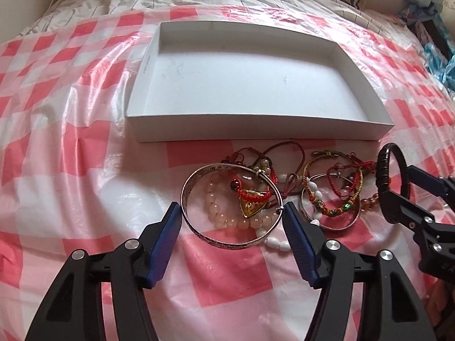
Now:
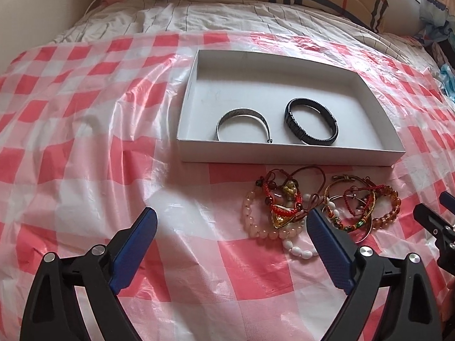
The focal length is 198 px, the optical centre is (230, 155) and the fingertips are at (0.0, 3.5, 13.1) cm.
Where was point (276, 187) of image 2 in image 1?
[245, 168]
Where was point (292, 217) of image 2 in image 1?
[264, 203]
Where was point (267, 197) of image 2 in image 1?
[233, 181]
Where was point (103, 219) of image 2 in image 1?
[58, 217]
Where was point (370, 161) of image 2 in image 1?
[355, 135]
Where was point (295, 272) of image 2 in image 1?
[273, 266]
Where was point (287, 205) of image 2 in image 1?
[259, 189]
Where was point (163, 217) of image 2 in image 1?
[116, 211]
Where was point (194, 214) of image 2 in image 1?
[151, 205]
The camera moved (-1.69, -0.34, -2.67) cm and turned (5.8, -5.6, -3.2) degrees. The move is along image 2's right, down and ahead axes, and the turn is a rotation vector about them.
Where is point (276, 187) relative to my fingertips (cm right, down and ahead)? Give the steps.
Match in image 1: (245, 168)
Lens distortion: too large to triangulate
Estimated depth ≈ 18.2 cm
Right of the camera ≈ 4.4 cm
Down from the camera ≈ 3.0 cm
From the fingertips = (right, down, depth) − fingertips = (4.4, 3.0, 18.2) − (0.0, 3.5, 13.1) = (4.4, -0.5, 5.1) cm
Would closing now pinch that exact spot? no
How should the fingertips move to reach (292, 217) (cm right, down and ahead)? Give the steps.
Match in image 1: (264, 203)
Lens distortion: too large to triangulate
Estimated depth ≈ 15.7 cm
Right of the camera ≈ 5.3 cm
Down from the camera ≈ 5.3 cm
From the fingertips = (right, down, depth) − fingertips = (5.3, 5.3, 15.7) − (0.0, 3.5, 13.1) = (5.3, 1.8, 2.6) cm
Would closing now pinch that exact spot? no
